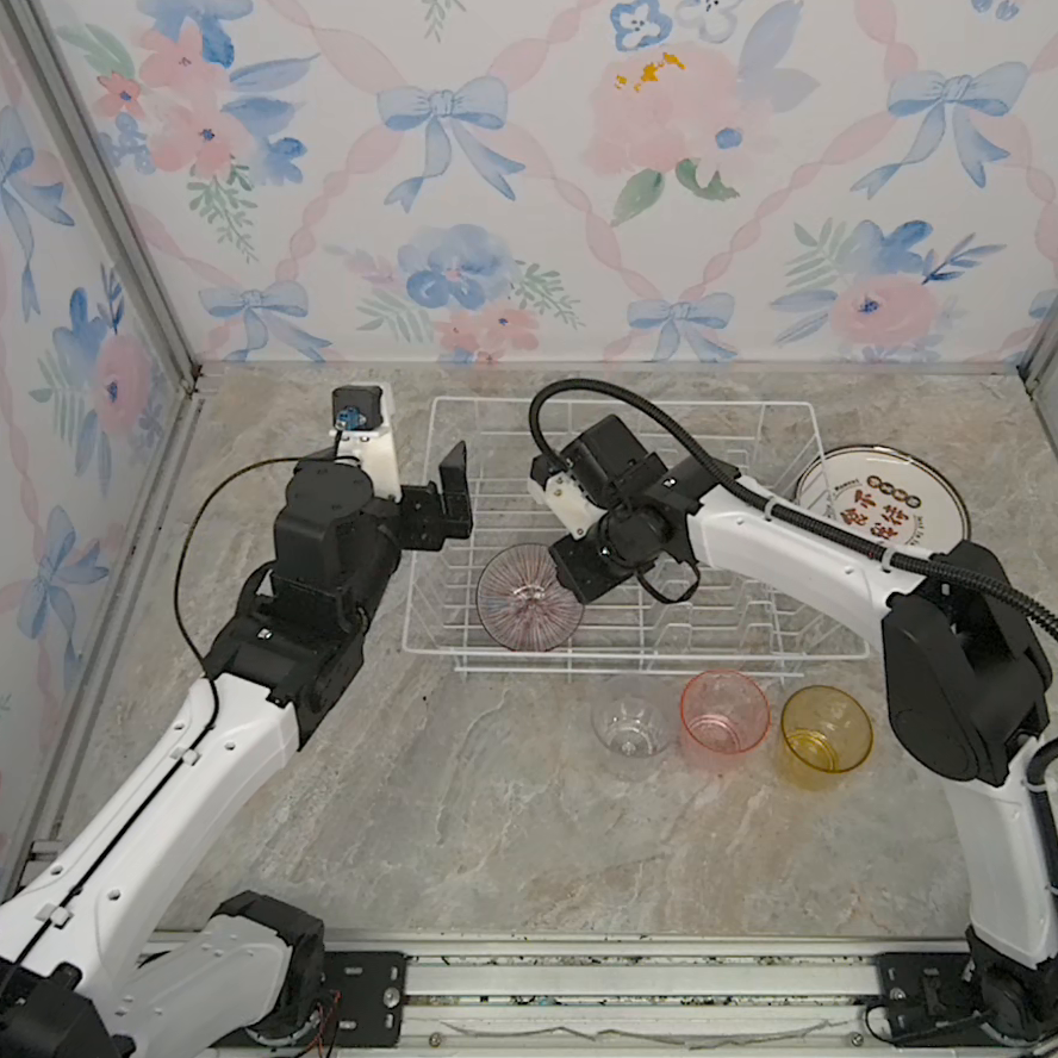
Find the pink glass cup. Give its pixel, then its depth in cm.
(722, 723), 90.6 cm
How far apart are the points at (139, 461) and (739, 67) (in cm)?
87.6
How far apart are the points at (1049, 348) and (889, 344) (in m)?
0.205
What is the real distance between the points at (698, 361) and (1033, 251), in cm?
44.0
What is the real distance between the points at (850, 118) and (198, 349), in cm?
89.3
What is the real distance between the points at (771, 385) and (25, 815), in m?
1.001
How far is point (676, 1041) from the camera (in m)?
0.737
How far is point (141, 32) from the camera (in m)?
0.905
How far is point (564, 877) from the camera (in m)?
0.820
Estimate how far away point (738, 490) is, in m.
0.664
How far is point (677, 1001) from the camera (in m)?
0.769
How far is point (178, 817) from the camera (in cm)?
47.0
